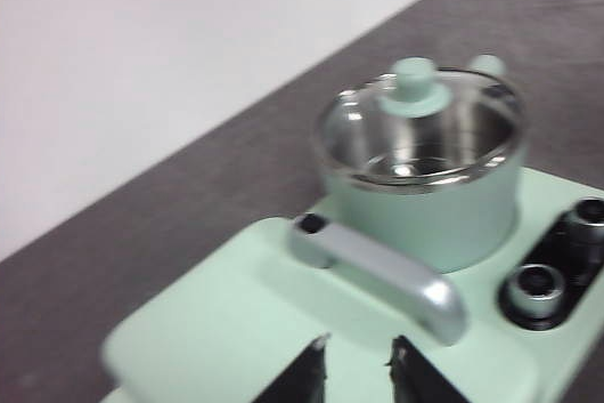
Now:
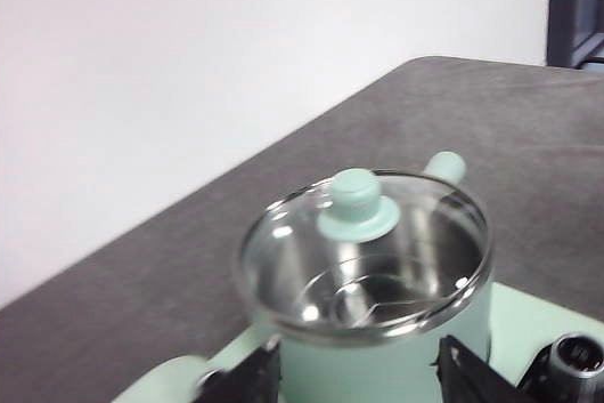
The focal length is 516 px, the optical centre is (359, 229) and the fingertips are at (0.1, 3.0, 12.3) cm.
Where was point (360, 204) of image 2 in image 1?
[419, 86]
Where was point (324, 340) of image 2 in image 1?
[388, 188]
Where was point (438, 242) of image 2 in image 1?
[476, 130]
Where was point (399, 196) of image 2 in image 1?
[449, 84]
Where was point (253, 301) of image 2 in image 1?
[331, 163]
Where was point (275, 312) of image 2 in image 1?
[350, 168]
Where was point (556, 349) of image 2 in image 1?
[574, 209]
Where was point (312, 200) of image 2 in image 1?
[375, 90]
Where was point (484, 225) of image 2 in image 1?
[519, 111]
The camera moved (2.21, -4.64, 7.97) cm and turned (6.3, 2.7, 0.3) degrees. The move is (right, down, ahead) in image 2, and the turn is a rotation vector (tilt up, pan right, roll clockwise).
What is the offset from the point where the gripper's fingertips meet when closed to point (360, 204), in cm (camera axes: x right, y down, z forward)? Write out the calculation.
Same point in image 1: (419, 86)
Lens distortion: small
Corrected for the turn = (419, 86) rotated by (-6.3, -2.7, -0.3) degrees = (393, 146)
Parallax in y = 146 - 204 = -58 px
Pixels from centre = 146 - 229 = -83 px
Depth = (focal length · move down - pixels from centre · move ahead) / parallax = (516 · (-4.64) - (-83) · 7.97) / (-58) = (-2394.24 - (-661.51)) / (-58) = -1732.73 / (-58) = 29.9 cm
Right of the camera = (x - centre x) · depth / focal length = (360 - 359) · 29.9 / 516 = 0.1 cm
Down from the camera = (y - centre y) · depth / focal length = (204 - 229) · 29.9 / 516 = -1.4 cm
From the fingertips = (right, down, depth) - fingertips = (0.1, -1.4, 29.9) - (0.1, 3.0, 12.3) = (0.0, -4.4, 17.6) cm
Would the fingertips close on that exact spot? no
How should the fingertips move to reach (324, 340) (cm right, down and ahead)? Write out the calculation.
Same point in image 1: (388, 188)
Lens distortion: small
Corrected for the turn = (388, 188) rotated by (-6.3, -2.7, -0.3) degrees = (364, 245)
Parallax in y = 245 - 340 = -95 px
Pixels from centre = 245 - 229 = 16 px
Depth = (focal length · move down - pixels from centre · move ahead) / parallax = (516 · (-4.64) - 16 · 7.97) / (-95) = (-2394.24 - 127.52) / (-95) = -2521.76 / (-95) = 26.5 cm
Right of the camera = (x - centre x) · depth / focal length = (324 - 359) · 26.5 / 516 = -1.8 cm
Down from the camera = (y - centre y) · depth / focal length = (340 - 229) · 26.5 / 516 = 5.7 cm
From the fingertips = (right, down, depth) - fingertips = (-1.8, 5.7, 26.5) - (0.1, 3.0, 12.3) = (-1.9, 2.7, 14.2) cm
Would the fingertips close on that exact spot? no
